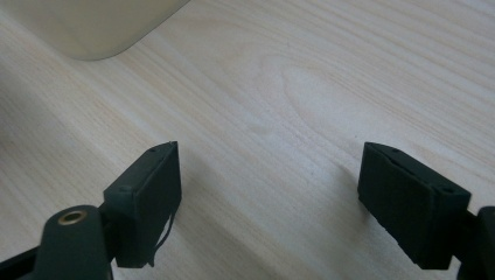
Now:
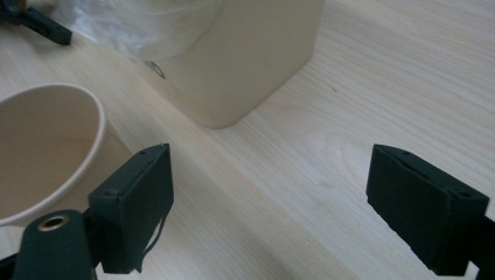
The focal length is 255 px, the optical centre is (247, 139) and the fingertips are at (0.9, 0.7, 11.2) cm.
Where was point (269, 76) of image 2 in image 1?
out of view
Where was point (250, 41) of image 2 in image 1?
out of view
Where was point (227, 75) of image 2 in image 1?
out of view
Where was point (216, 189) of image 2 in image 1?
[87, 151]
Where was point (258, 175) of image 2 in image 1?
[155, 124]
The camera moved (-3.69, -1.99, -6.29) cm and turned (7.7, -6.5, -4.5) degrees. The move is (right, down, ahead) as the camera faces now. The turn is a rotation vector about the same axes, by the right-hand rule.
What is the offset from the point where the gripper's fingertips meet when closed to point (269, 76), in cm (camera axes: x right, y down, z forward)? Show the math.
In image 1: out of view, so can't triangulate
Estimated depth ≈ 20.0 cm
Right of the camera = (x - centre x) * depth / focal length = (269 - 247) * 20.0 / 255 = 1.7 cm
Down from the camera = (y - centre y) * depth / focal length = (76 - 139) * 20.0 / 255 = -4.9 cm
Offset = (right, down, depth) - fingertips = (1.7, -4.9, 20.0) - (0.9, 0.7, 11.2) = (0.8, -5.6, 8.8) cm
If I closed now, would that point be between the fingertips? no
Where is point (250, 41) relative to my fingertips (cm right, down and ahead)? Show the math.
In image 1: out of view, so can't triangulate
Estimated depth ≈ 15.8 cm
Right of the camera = (x - centre x) * depth / focal length = (250 - 247) * 15.8 / 255 = 0.2 cm
Down from the camera = (y - centre y) * depth / focal length = (41 - 139) * 15.8 / 255 = -6.1 cm
Offset = (right, down, depth) - fingertips = (0.2, -6.1, 15.8) - (0.9, 0.7, 11.2) = (-0.7, -6.8, 4.6) cm
If I closed now, would that point be between the fingertips? no
